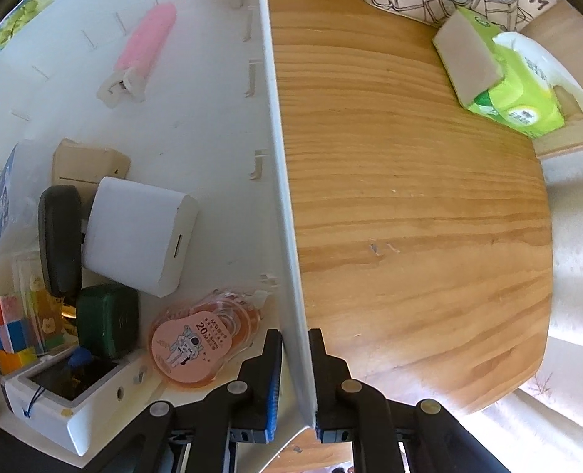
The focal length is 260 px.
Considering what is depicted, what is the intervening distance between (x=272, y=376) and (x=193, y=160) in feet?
0.45

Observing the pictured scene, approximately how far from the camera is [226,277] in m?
0.15

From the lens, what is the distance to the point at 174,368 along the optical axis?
114 millimetres

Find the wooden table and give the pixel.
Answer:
(415, 209)

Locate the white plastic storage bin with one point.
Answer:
(280,193)

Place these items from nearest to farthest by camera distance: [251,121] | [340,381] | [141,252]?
[340,381]
[141,252]
[251,121]

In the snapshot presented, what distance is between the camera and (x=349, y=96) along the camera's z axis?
194 mm

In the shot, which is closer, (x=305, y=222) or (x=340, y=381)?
(x=340, y=381)

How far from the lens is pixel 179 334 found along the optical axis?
0.387ft

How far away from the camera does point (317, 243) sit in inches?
6.98

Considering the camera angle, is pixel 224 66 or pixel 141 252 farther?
pixel 224 66

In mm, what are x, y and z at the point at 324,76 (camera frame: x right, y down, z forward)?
(28, -142, 193)

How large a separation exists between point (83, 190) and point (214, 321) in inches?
4.99

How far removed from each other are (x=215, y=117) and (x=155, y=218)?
0.286ft

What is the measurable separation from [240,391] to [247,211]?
4.28 inches

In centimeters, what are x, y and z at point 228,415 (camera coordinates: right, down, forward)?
(-1.7, 4.7, 5.5)

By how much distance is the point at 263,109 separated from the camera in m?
0.16

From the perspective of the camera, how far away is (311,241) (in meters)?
0.18

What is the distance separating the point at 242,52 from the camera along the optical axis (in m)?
0.17
